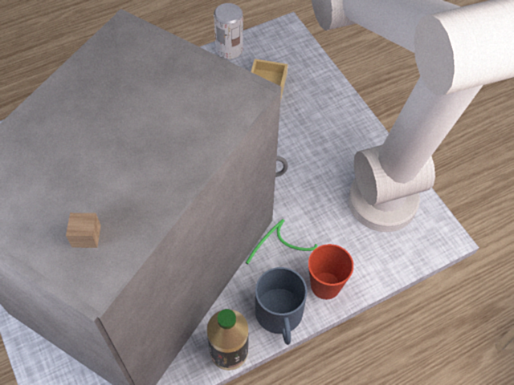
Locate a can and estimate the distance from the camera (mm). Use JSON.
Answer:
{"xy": [228, 30], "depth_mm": 1494}

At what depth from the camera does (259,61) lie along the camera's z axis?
153.5cm

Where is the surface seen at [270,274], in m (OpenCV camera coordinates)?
(0.024, 0.150, 1.198)

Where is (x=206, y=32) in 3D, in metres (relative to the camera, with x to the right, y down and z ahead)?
(-0.221, -0.704, 2.887)

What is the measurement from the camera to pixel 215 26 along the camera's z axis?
1.51 m

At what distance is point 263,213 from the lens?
1.25 metres

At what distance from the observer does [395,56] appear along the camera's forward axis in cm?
282.6

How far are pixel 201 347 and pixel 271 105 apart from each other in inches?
19.08

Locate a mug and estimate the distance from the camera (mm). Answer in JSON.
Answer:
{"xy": [280, 299], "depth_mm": 1253}

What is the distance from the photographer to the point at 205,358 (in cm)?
119.6

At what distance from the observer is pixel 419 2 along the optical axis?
3.139 feet

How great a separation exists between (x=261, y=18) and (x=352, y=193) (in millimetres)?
1781

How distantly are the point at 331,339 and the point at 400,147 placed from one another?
46.89 inches

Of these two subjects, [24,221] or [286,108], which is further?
[286,108]

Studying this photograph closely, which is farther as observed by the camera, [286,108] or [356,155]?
[286,108]

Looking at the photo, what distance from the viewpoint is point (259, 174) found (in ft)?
3.65

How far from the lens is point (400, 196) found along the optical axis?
124.8 cm

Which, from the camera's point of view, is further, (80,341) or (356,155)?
(356,155)

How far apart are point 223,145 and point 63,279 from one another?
289 millimetres
